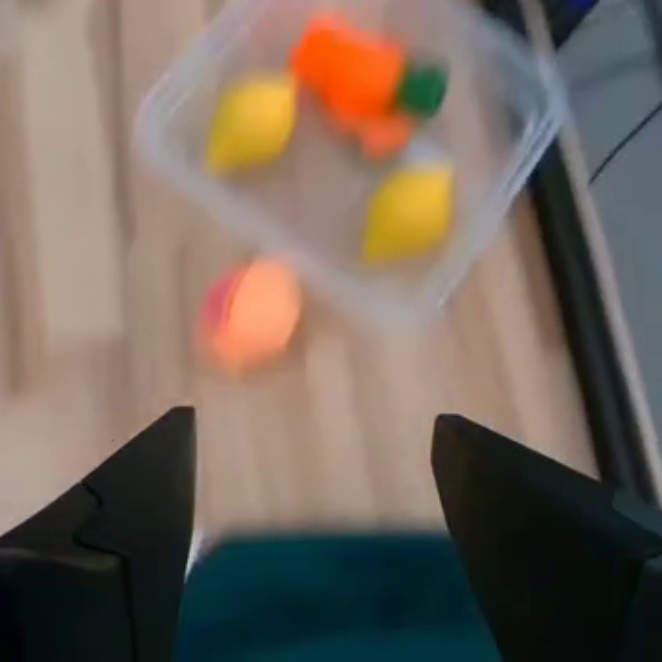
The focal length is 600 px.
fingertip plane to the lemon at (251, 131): 24.2 cm
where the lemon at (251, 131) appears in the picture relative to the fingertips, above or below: Above
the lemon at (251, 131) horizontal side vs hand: Left
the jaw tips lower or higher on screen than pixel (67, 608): Higher
